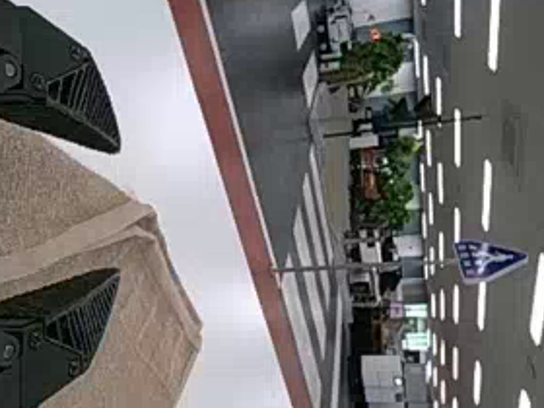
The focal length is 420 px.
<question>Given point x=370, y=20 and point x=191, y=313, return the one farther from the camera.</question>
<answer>Looking at point x=370, y=20 and point x=191, y=313, the one further back is point x=370, y=20.</answer>
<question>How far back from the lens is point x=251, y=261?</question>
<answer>Point x=251, y=261 has a depth from the camera of 11.0ft.</answer>
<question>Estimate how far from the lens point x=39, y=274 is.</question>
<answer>In this image, the depth of point x=39, y=274 is roughly 0.8ft.</answer>
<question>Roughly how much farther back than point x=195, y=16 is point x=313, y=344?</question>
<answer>The depth of point x=313, y=344 exceeds that of point x=195, y=16 by 8.4ft.</answer>
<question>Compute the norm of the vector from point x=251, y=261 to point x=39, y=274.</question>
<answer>The distance of point x=251, y=261 from point x=39, y=274 is about 10.3ft.</answer>
